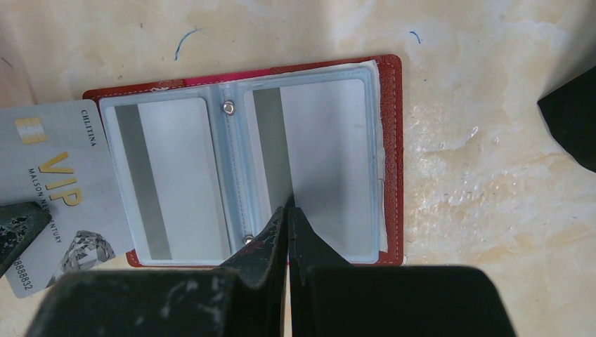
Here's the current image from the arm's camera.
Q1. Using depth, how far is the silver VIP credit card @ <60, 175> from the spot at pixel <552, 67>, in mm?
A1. 225

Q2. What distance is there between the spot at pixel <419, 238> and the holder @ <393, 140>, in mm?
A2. 54

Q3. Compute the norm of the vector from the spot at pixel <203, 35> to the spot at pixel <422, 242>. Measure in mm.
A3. 150

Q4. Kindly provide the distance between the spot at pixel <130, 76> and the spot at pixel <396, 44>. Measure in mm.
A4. 133

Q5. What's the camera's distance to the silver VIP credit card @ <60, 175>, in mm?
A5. 142

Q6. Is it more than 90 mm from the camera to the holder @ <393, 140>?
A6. yes

